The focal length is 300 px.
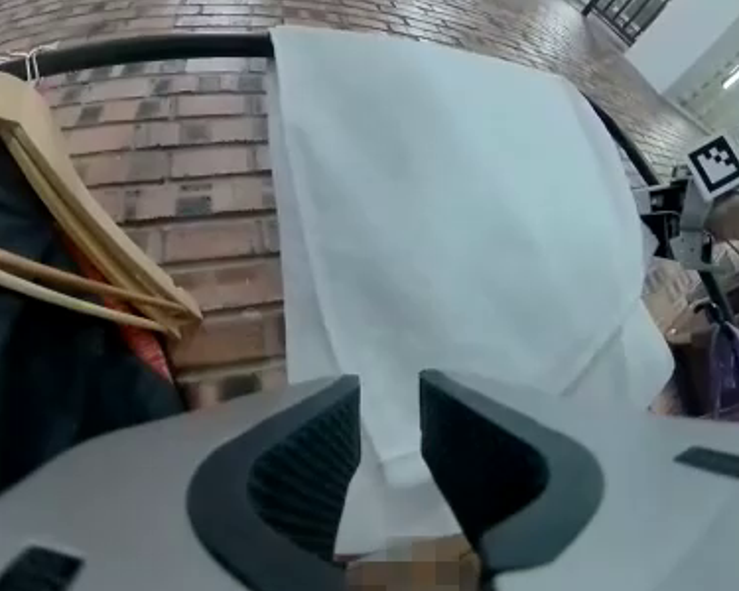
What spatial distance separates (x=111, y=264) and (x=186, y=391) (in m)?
0.148

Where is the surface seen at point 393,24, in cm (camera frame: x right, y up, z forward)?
(5.9, 73.9, 60.1)

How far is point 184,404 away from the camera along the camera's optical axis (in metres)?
0.289

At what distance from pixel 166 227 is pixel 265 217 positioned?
0.125 metres

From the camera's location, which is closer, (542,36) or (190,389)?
(190,389)

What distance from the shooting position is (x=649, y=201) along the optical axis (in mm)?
254

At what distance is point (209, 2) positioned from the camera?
44.4cm

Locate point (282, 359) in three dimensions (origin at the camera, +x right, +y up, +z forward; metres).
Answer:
(-0.095, -0.073, 0.332)

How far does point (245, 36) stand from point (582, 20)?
12.232 feet

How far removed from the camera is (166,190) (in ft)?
1.097

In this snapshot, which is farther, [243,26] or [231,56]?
[243,26]

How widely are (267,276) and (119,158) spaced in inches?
11.11

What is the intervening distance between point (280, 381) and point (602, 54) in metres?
2.824

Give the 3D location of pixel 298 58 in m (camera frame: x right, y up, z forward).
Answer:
(-0.065, 0.198, 0.198)

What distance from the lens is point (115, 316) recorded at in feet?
0.716

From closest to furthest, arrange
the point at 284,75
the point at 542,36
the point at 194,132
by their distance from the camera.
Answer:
the point at 284,75 → the point at 194,132 → the point at 542,36

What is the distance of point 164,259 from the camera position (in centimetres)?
31.7

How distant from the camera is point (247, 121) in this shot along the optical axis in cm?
39.5

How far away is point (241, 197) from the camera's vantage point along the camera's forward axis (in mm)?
363

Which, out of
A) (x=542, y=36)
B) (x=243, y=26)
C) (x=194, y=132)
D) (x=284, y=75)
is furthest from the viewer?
(x=542, y=36)

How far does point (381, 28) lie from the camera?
577 millimetres

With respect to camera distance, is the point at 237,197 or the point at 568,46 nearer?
the point at 237,197

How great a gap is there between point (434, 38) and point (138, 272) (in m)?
0.910
